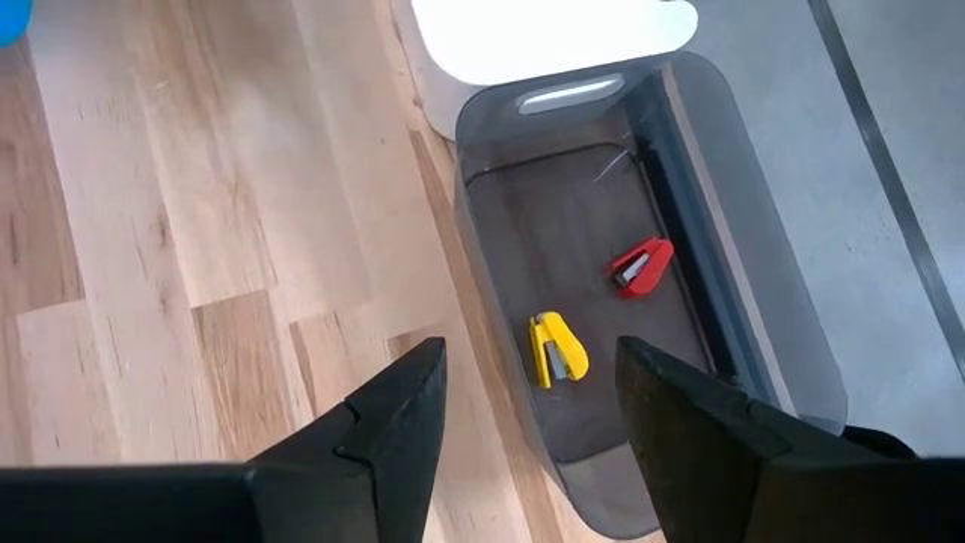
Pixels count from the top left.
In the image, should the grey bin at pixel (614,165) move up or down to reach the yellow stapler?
Down.
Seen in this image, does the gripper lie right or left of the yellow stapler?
Left.
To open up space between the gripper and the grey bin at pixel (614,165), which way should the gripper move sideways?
Left.
